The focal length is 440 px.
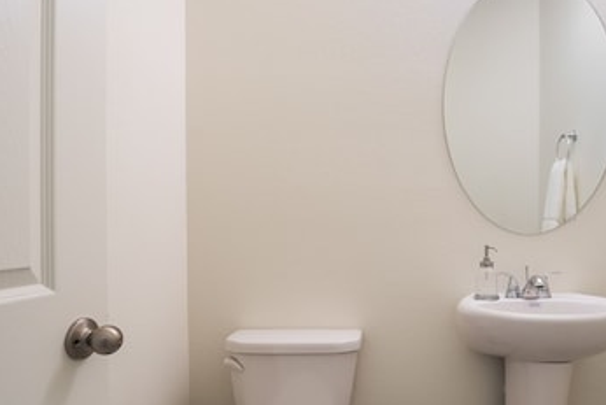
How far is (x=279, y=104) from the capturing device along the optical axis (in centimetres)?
156

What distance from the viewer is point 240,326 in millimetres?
1546

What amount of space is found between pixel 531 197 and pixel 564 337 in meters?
0.53

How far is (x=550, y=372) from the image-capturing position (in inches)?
43.8

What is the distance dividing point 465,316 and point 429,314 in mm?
260

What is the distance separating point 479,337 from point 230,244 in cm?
86

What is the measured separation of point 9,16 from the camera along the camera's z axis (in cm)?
65

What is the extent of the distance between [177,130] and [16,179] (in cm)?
92

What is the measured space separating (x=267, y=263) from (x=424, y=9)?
39.6 inches

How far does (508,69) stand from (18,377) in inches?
57.9

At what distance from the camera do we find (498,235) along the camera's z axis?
4.56ft

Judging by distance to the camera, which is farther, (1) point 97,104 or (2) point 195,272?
(2) point 195,272

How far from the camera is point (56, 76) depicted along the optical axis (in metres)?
0.71

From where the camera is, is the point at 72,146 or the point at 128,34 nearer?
the point at 72,146

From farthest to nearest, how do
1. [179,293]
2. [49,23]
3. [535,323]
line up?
[179,293]
[535,323]
[49,23]

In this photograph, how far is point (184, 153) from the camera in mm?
1590

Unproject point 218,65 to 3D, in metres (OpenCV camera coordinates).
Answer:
(-0.26, -0.45, 1.60)

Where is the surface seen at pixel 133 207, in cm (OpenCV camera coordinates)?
(-43, 2, 129)

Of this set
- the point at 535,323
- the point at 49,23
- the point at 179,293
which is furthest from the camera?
the point at 179,293

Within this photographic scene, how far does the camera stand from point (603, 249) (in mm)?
1330

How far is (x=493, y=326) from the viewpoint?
3.57 ft

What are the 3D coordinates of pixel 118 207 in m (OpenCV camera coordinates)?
(-0.44, 0.02, 1.22)
